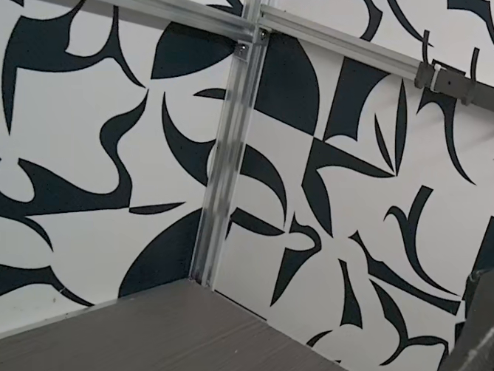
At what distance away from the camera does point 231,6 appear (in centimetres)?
87.9

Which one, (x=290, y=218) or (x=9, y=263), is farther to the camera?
(x=290, y=218)

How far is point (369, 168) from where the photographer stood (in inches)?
31.20

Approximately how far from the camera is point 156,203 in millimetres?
908

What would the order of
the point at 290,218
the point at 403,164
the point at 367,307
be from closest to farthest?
the point at 403,164
the point at 367,307
the point at 290,218

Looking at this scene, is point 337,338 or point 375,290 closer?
point 375,290

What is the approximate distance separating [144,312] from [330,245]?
0.961 feet

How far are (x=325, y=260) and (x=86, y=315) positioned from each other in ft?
1.130

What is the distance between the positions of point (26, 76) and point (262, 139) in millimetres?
339

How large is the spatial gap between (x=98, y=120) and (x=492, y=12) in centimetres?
55.7

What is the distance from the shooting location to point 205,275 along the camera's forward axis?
1004 mm

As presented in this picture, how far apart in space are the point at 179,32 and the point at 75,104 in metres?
0.175

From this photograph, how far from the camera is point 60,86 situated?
74.3 cm

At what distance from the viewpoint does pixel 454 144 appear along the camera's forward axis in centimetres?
69.6

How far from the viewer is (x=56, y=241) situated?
2.655 feet

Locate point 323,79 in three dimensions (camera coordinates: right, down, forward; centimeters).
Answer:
(12.7, -16.2, 83.8)

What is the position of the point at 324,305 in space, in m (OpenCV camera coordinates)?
(0.131, 0.194, 0.867)

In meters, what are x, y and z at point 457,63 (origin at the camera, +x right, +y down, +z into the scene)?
(0.300, -0.172, 0.688)

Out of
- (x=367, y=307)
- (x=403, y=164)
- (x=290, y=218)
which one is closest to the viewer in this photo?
(x=403, y=164)

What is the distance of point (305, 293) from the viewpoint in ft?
2.923

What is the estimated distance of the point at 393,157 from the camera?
76.4cm

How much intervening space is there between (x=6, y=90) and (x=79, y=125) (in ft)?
0.298
